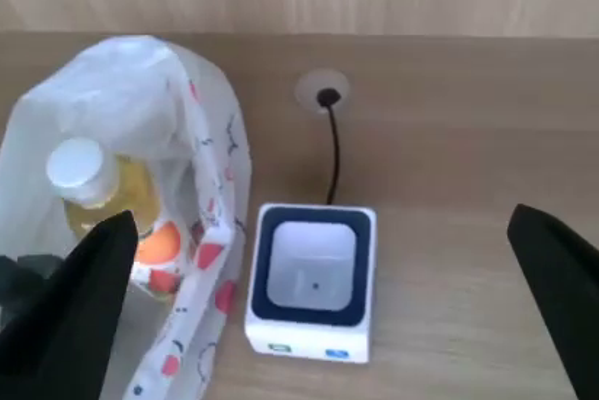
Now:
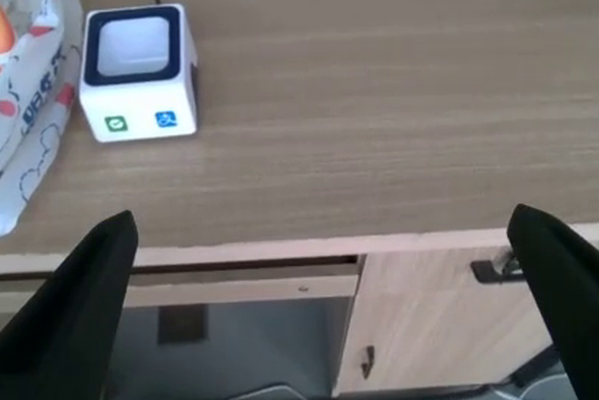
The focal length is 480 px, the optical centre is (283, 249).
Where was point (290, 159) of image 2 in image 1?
out of view
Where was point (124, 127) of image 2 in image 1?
[287, 350]
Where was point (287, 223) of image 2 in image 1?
out of view
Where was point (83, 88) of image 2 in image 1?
[250, 318]
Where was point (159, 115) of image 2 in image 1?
[330, 351]
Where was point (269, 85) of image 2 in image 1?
[460, 294]
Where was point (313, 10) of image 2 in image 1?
[527, 174]
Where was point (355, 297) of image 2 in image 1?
out of view
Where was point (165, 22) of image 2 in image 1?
[350, 232]
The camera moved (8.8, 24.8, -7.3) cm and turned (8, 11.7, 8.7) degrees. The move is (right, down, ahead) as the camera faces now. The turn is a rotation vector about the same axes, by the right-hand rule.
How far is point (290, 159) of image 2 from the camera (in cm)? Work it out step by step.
Same point in image 1: out of view, so can't triangulate
Depth by eye ≈ 43.7 cm
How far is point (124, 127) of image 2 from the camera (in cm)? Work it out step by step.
Same point in image 1: (287, 350)
Lens distortion: small
Without the rotation = (287, 350) rotated by (-8, -11.7, -8.7) degrees = (208, 431)
Parallax in y = 431 - 127 = 304 px
Pixels from centre = 431 - 249 = 182 px
Depth = (focal length × move down - pixels from centre × move ahead) / parallax = (480 × 24.8 - 182 × (-7.3)) / 304 = (11904 - (-1328.6)) / 304 = 13232.6 / 304 = 43.5 cm
